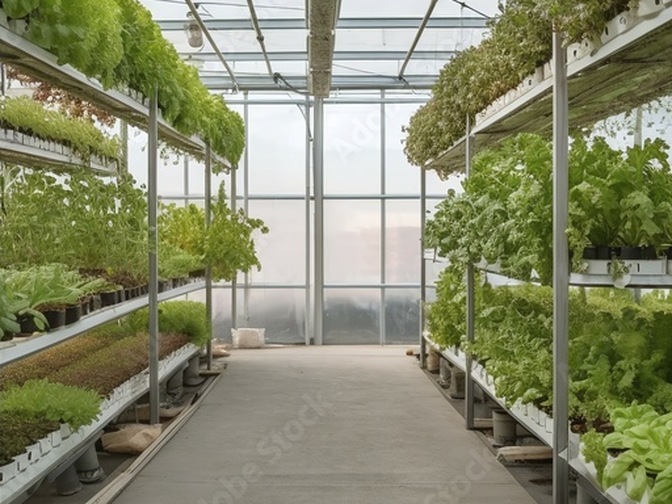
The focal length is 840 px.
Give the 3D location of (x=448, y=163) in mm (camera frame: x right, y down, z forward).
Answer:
(1304, -1032, 9760)

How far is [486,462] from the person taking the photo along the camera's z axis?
5.72m

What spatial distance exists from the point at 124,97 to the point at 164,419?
285 cm

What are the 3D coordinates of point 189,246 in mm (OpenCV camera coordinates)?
(-1531, -62, 8704)

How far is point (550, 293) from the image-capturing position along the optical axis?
23.3 feet

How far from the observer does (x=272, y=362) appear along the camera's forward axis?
35.0 ft

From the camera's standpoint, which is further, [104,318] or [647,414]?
[104,318]

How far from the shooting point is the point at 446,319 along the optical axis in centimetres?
810

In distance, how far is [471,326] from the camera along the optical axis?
7.25 m

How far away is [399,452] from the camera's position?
19.7 ft

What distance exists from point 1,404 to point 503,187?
3106 mm

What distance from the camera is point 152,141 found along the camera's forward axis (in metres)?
6.54

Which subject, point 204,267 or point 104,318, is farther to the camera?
point 204,267

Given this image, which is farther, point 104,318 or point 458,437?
point 458,437

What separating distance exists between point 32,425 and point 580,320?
320 centimetres

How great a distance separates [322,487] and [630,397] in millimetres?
1974

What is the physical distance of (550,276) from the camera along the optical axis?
4.27 m

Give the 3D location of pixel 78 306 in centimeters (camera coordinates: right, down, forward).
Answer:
(-134, 28, 431)

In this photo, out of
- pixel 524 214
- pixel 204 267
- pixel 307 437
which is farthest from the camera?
pixel 204 267

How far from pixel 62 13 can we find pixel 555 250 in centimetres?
262

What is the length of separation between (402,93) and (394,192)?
63.8 inches

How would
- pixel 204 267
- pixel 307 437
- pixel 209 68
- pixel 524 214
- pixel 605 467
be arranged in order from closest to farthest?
1. pixel 605 467
2. pixel 524 214
3. pixel 307 437
4. pixel 204 267
5. pixel 209 68

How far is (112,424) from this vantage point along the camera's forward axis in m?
6.74
